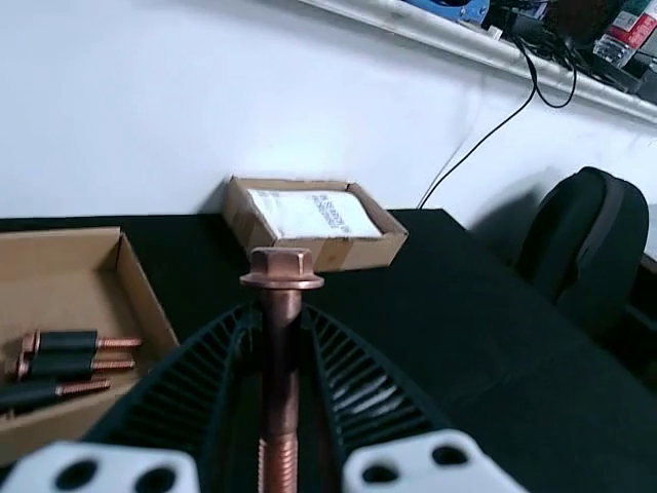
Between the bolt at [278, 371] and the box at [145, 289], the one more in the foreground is the bolt.
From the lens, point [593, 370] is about 55.8 cm away.
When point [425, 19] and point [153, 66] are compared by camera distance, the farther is point [425, 19].
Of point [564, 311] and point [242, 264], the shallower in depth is point [242, 264].
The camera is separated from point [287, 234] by 44.0 cm.
